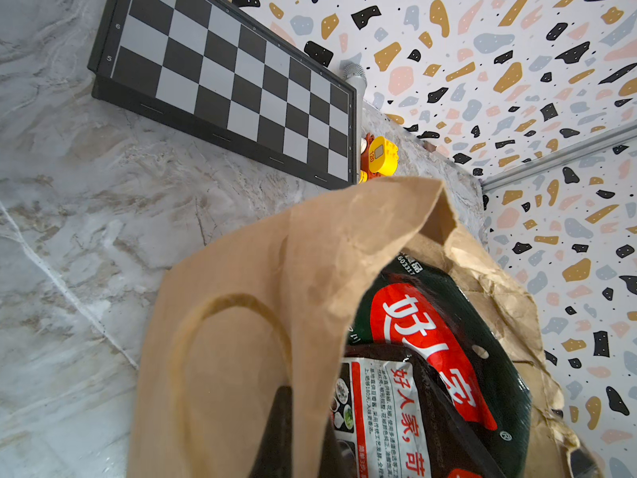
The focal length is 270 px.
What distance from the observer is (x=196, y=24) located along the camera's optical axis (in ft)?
1.065

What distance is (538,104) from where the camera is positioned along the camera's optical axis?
616 millimetres

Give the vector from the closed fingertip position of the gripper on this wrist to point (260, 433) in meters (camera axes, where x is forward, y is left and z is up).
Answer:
(0.033, 0.022, -0.035)

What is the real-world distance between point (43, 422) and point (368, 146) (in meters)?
0.537

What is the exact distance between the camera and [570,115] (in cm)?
63.9

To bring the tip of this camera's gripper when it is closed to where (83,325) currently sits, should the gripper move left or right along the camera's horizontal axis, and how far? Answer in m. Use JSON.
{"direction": "left", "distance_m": 0.217}

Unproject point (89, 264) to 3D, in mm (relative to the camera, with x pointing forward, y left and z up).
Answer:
(249, 226, -24)

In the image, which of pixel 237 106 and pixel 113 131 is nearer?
pixel 113 131

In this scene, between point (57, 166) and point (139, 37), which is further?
point (139, 37)

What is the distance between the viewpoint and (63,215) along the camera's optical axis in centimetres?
24.4

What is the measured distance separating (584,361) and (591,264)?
0.694 ft

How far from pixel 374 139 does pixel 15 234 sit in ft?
1.670

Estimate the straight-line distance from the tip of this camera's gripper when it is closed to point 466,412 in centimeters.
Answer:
16.1

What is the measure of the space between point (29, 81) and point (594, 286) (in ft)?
3.421

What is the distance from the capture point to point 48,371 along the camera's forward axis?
217mm

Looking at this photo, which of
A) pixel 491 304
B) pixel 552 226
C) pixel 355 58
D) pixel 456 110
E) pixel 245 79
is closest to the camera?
pixel 491 304

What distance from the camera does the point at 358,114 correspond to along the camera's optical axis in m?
0.491

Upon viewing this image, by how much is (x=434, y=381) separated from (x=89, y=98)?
1.356 ft

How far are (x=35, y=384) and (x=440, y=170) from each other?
31.38 inches

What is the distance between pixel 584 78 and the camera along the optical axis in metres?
0.556

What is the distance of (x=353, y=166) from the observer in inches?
17.66

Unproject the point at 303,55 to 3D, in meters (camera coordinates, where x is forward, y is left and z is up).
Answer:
(0.427, 0.024, 0.268)

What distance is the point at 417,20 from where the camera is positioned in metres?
0.462

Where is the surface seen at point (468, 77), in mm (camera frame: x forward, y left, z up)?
(556, -293, 297)

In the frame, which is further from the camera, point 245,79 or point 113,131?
point 245,79

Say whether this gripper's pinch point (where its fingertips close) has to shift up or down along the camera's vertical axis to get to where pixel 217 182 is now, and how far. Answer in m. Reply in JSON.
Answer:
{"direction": "up", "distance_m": 0.122}

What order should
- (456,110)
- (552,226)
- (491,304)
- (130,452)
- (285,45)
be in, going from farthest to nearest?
(552,226) → (456,110) → (285,45) → (130,452) → (491,304)
